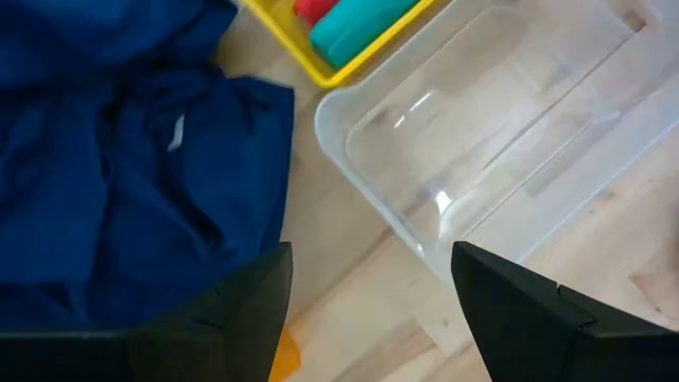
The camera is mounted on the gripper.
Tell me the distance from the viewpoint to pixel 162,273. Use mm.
216 millimetres
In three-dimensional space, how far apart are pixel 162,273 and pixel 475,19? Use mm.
293 millimetres
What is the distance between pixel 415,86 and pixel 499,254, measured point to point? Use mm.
145 millimetres
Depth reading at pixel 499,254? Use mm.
262 millimetres
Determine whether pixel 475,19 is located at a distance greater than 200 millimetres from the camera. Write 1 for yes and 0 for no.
1
